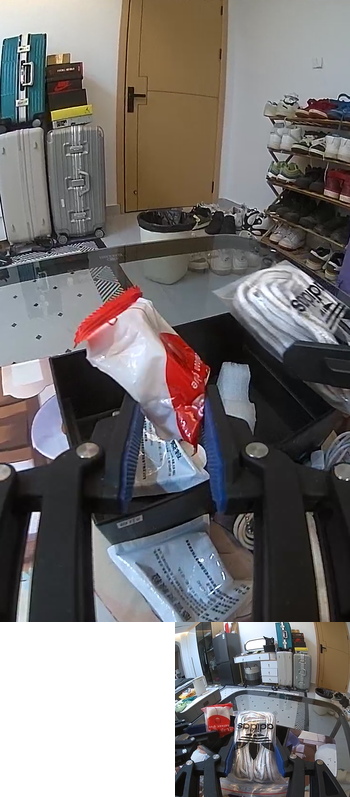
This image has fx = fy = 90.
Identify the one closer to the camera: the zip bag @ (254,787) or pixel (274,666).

zip bag @ (254,787)

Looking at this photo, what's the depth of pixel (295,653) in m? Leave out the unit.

1.429

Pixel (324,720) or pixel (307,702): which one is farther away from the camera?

pixel (307,702)

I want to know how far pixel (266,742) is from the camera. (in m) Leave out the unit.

0.101

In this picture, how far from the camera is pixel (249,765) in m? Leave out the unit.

0.089

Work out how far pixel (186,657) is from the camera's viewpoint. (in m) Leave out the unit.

2.131

